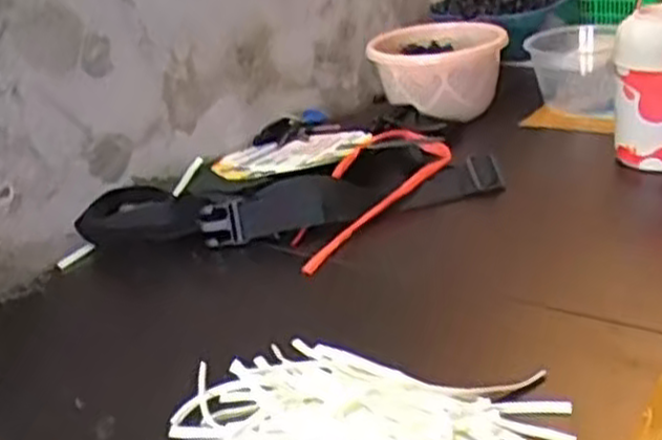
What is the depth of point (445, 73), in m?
1.013
